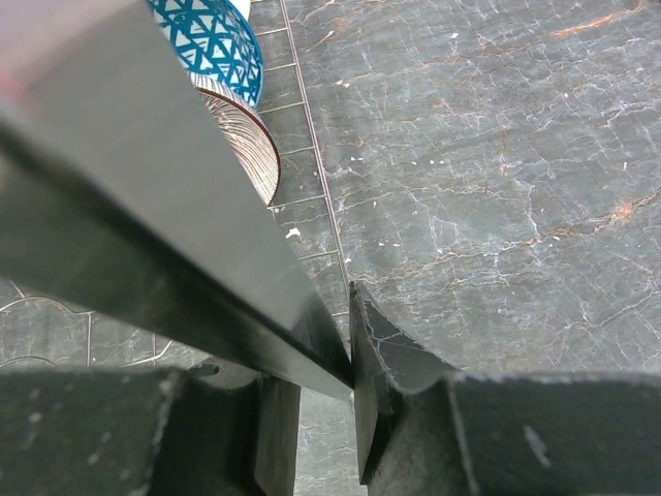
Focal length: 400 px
Along the camera's viewing axis, pixel (452,306) is 266 millimeters out.
Pixel (41,335) lies at a distance from pixel (452,306) of about 295 millimeters.
The range from the camera to pixel (631,284) is 257 millimeters.
Pixel (449,114) sits 320 millimeters from the camera.
From the lens, pixel (419,176) is about 303 millimeters away.
Relative to the camera, pixel (41,335) sits at a depth of 292 millimeters.
